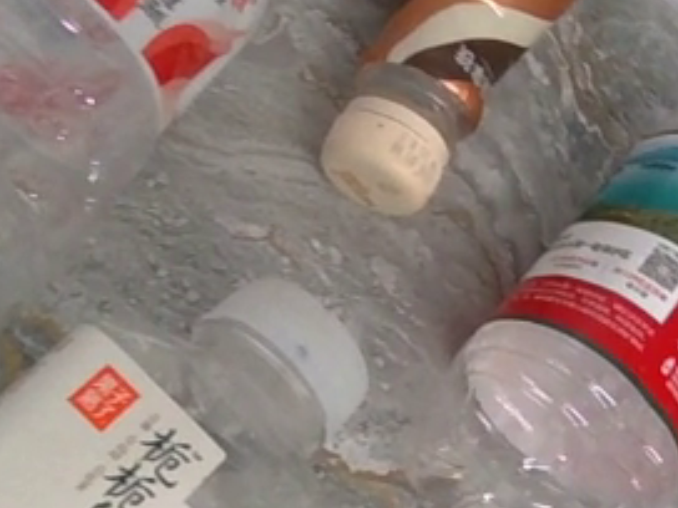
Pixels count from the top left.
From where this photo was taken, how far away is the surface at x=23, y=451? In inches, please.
approximately 7.0 inches
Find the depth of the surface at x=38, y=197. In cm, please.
approximately 18.2 centimetres
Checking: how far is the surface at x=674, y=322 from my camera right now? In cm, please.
approximately 24.1 centimetres
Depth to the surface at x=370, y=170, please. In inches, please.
approximately 10.1 inches
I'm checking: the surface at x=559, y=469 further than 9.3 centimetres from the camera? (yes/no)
yes
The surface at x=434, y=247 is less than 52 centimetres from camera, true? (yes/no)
yes
